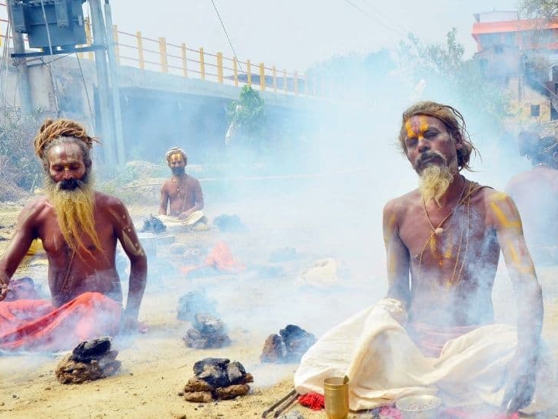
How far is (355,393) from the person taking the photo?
11.0ft

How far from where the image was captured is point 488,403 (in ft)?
10.4

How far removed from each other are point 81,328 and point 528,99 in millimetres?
30609

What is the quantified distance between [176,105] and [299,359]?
799 inches

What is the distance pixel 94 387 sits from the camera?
13.6 ft

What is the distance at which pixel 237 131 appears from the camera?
24138mm

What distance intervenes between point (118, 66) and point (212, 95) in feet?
18.3

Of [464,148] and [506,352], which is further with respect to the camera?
[464,148]

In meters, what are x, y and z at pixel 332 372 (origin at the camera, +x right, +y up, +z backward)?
(0.29, -0.88, -3.46)

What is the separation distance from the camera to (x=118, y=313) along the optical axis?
496 cm

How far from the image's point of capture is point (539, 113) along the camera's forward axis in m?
31.5

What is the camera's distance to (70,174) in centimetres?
505

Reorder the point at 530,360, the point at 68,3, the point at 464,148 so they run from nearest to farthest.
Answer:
1. the point at 530,360
2. the point at 464,148
3. the point at 68,3

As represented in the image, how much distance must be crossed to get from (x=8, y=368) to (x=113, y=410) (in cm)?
135

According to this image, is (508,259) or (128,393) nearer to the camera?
(508,259)

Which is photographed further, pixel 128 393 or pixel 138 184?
pixel 138 184

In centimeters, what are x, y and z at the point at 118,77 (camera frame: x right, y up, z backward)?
(-482, 399, -1965)

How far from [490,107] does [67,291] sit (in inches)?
751

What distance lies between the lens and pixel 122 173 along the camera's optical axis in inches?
658

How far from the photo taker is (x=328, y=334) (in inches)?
144

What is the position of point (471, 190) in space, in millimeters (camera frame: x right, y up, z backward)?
(1101, 108, -3624)

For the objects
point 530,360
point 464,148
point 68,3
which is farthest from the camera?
point 68,3

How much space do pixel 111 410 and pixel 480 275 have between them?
2223mm
